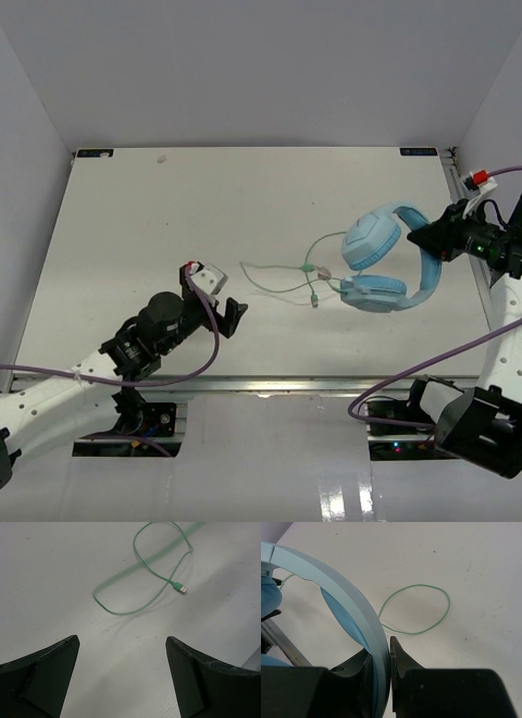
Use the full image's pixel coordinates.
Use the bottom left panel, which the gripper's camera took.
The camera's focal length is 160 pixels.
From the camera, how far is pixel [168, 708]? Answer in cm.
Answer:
The depth is 24.9 cm.
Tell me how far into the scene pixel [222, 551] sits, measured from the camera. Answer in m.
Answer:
Pixel [222, 551] sits about 0.393 m away.
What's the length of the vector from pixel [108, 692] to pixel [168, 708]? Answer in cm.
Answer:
9.8 cm or so.
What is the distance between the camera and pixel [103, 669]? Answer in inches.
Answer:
Roughly 10.8 in.
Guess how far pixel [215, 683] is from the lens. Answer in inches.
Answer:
Approximately 2.6 in.
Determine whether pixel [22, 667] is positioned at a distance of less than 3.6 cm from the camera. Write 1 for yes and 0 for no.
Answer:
0
